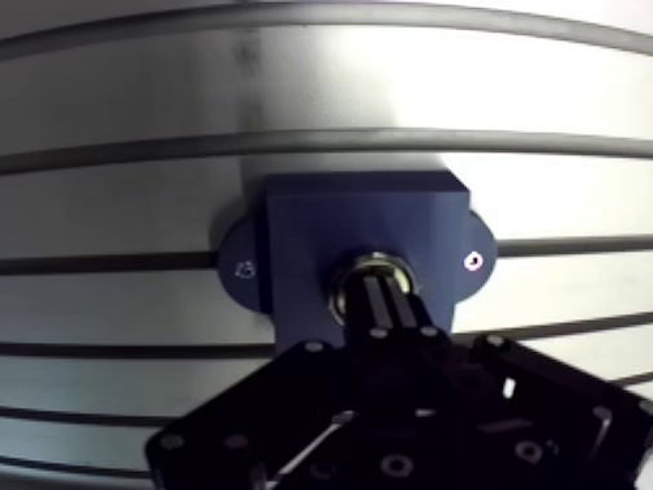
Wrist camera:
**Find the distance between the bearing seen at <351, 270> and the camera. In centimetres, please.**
about 18.0 cm

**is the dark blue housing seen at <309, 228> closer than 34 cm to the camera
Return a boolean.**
true

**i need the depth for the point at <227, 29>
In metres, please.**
about 0.168 m

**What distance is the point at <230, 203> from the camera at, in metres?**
about 0.199 m

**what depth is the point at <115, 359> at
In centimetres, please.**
about 23.1 cm

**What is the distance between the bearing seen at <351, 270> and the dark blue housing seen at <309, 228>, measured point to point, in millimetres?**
about 21 mm

